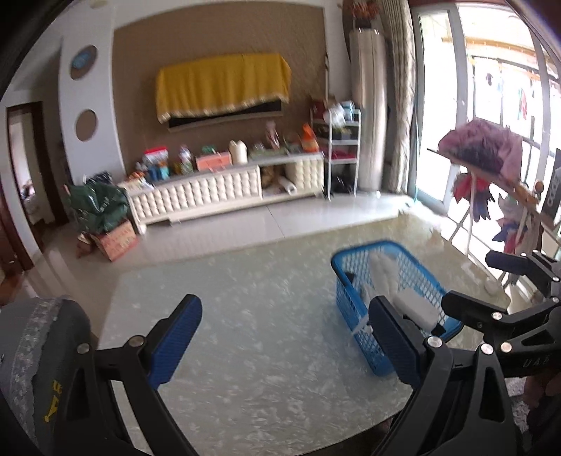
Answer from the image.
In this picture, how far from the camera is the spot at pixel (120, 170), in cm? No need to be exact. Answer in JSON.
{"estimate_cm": 144}
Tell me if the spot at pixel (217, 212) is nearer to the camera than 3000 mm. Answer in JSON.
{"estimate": true}
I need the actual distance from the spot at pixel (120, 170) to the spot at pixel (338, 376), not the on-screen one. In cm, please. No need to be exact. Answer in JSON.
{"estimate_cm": 207}
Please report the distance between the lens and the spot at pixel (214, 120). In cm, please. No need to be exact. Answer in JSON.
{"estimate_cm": 152}
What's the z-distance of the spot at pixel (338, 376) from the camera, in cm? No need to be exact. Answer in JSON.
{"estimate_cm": 32}
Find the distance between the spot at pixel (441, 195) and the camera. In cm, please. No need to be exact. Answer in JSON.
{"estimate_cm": 160}
